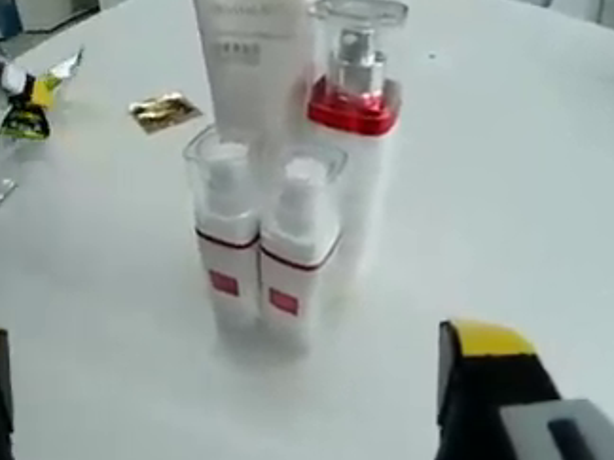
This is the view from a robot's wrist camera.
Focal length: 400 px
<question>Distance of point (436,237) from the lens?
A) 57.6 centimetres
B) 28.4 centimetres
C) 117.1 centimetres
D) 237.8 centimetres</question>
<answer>B) 28.4 centimetres</answer>
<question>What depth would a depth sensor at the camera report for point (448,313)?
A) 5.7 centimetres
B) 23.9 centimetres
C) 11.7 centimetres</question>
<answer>B) 23.9 centimetres</answer>
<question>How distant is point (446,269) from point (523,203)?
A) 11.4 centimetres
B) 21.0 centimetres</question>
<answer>A) 11.4 centimetres</answer>
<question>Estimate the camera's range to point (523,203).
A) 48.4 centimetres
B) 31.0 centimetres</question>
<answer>B) 31.0 centimetres</answer>
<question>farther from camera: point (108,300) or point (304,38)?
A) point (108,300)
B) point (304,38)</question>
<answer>A) point (108,300)</answer>
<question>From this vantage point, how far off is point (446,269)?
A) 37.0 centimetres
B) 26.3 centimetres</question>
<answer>B) 26.3 centimetres</answer>
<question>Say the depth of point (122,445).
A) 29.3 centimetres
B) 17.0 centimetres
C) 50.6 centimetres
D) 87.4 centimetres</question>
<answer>B) 17.0 centimetres</answer>
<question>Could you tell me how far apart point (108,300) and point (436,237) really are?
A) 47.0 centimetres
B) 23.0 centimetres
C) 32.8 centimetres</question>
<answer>B) 23.0 centimetres</answer>
